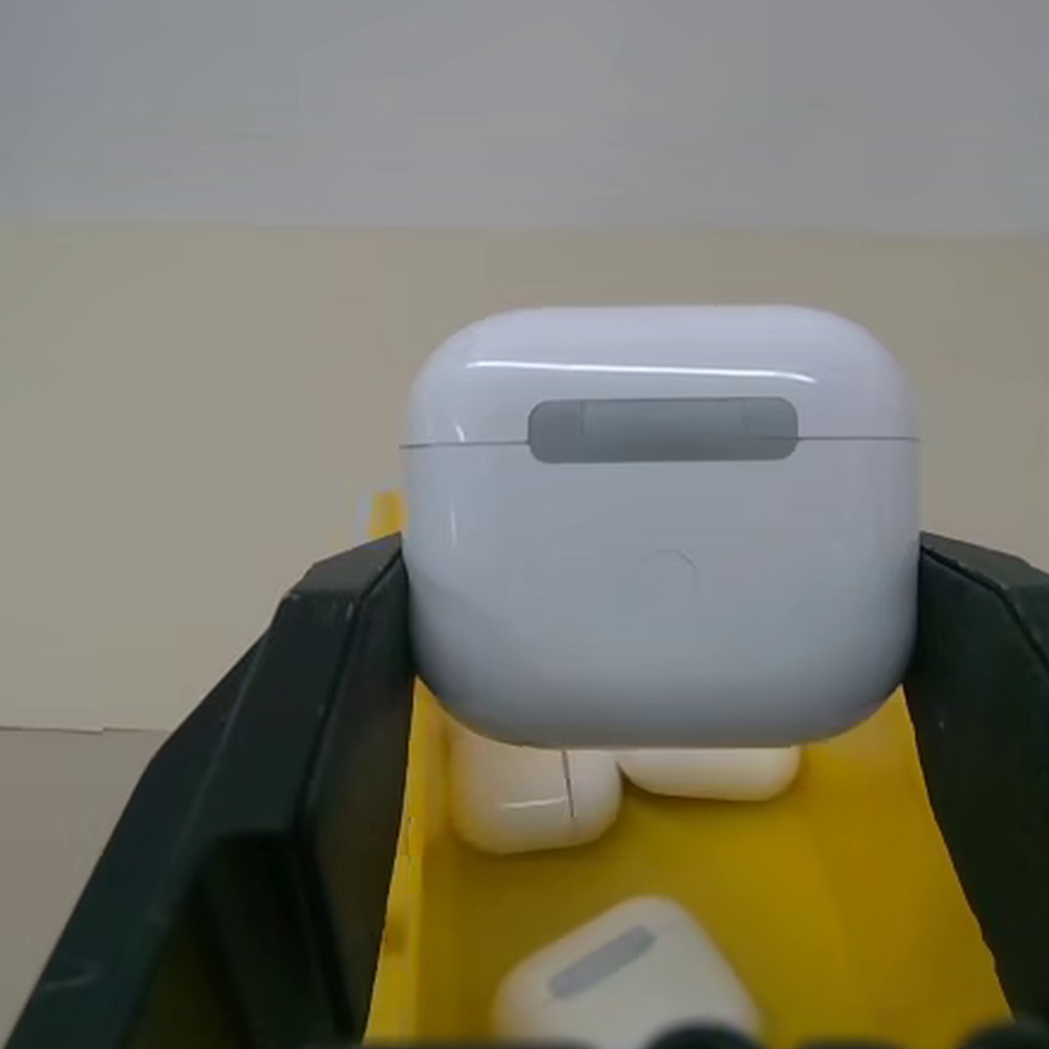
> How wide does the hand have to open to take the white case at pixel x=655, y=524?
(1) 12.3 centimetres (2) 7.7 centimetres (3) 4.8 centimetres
(3) 4.8 centimetres
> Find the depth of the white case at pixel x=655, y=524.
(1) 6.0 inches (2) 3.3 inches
(2) 3.3 inches
